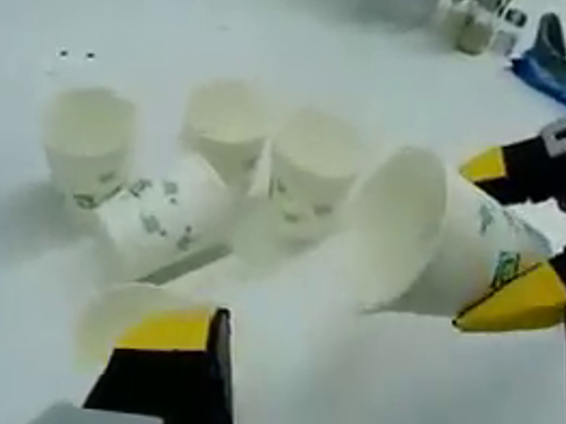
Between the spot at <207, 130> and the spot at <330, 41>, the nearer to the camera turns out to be the spot at <207, 130>.
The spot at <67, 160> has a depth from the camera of 0.27 m.
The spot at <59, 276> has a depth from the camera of 0.30 m.
